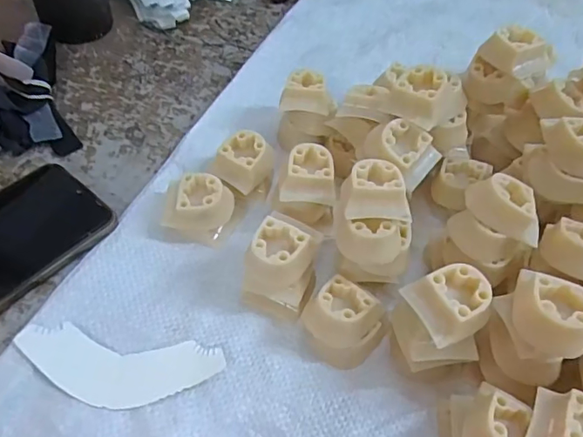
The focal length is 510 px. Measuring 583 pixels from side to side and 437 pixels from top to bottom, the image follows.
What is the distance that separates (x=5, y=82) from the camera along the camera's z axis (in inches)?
15.22

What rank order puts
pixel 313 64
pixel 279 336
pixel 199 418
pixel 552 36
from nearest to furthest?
pixel 199 418, pixel 279 336, pixel 313 64, pixel 552 36

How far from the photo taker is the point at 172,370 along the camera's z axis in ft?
0.95

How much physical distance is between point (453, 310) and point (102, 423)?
0.20m

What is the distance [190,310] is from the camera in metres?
0.32

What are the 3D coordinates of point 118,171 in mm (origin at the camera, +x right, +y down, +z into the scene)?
(-131, -36, 385)

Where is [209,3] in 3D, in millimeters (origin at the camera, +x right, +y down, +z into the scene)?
(-85, -222, 524)

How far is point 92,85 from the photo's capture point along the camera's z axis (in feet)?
1.44

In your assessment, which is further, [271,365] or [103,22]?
[103,22]

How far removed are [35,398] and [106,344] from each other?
0.147ft

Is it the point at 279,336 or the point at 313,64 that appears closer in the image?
the point at 279,336

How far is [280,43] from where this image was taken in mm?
474

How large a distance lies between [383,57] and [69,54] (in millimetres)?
292

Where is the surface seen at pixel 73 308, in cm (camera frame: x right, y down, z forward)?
(-13.2, 5.5, 30.7)

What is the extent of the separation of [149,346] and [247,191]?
12.5 centimetres

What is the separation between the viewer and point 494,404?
0.25m

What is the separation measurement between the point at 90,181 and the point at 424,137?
24.0 cm

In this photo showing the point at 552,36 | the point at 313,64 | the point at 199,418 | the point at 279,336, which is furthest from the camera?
the point at 552,36

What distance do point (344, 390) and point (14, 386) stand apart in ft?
0.60

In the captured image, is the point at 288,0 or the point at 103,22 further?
the point at 288,0

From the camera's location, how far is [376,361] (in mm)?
308

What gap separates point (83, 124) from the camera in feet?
1.34

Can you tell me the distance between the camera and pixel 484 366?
29.3cm
